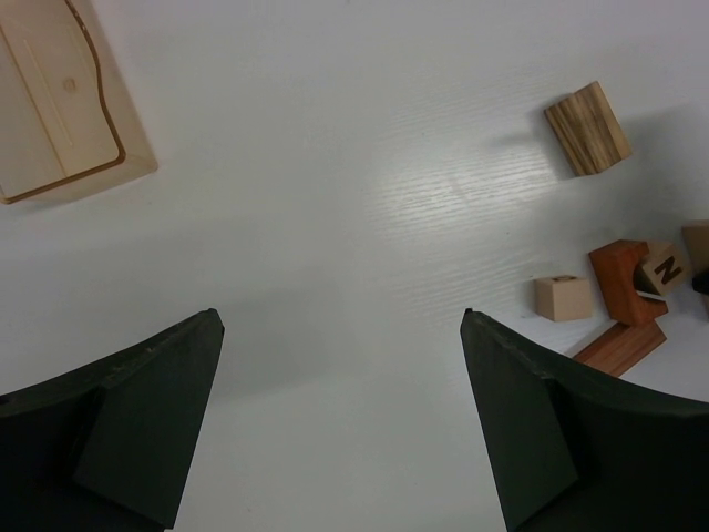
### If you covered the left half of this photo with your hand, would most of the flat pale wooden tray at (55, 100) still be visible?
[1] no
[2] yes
1

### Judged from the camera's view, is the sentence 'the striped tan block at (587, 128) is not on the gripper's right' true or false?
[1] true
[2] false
2

